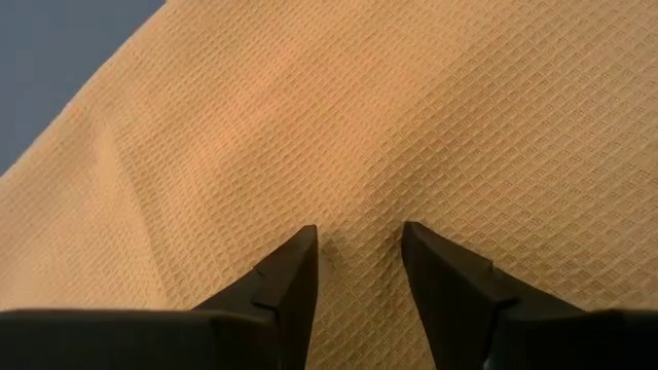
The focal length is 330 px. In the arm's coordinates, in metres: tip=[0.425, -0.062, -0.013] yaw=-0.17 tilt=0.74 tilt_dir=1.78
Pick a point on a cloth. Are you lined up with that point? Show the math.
Cloth: at (353, 116)
Spot straight below the gripper: (365, 247)
Error right in the picture ≈ -0.001 m
Error up in the picture ≈ 0.048 m
Picture right, in the arm's axes = (cos(yaw), sin(yaw)) = (cos(-0.17), sin(-0.17)) = (0.986, -0.169)
Picture up, in the arm's axes = (-sin(yaw), cos(yaw)) = (0.169, 0.986)
Move = error right × picture right + error up × picture up = -0.001 × (0.986, -0.169) + 0.048 × (0.169, 0.986) = (0.007, 0.047) m
Goal = tip + move = (0.425, -0.062) + (0.007, 0.047) = (0.432, -0.015) m
Distance to move = √(0.007² + 0.047²) = 0.048 m
Lined up (within 0.02 m)? 0.048 ≥ 0.02, so no
